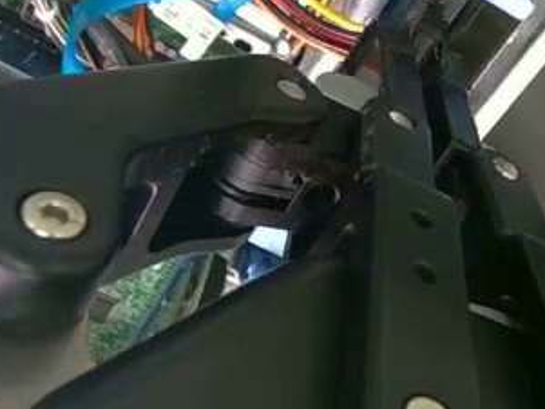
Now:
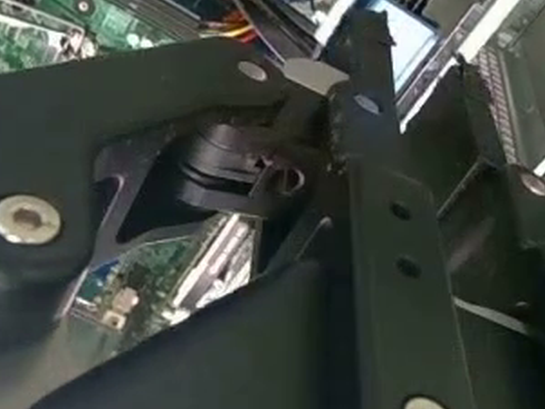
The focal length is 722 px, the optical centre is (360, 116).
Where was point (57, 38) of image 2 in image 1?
out of view
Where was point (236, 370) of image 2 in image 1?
on the gripper
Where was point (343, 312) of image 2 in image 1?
on the gripper
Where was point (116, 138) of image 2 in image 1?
on the gripper
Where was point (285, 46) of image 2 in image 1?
hidden
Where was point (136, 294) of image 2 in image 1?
hidden
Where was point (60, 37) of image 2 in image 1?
out of view
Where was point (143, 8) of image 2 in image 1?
hidden
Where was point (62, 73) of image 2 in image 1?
on the gripper
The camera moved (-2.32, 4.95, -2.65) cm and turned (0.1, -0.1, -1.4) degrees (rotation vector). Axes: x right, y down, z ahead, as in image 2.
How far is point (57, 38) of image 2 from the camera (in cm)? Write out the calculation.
Same point in image 1: out of view, so can't triangulate
Estimated depth ~ 37.5 cm
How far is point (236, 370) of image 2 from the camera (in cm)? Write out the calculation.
Same point in image 1: it moves with the camera, so can't triangulate
Estimated depth ~ 6.7 cm
